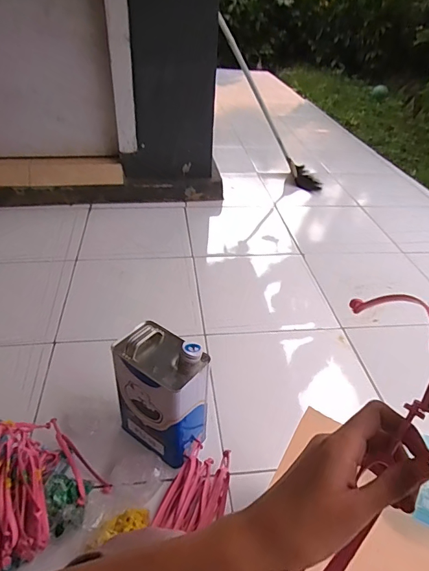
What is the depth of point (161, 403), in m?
0.73
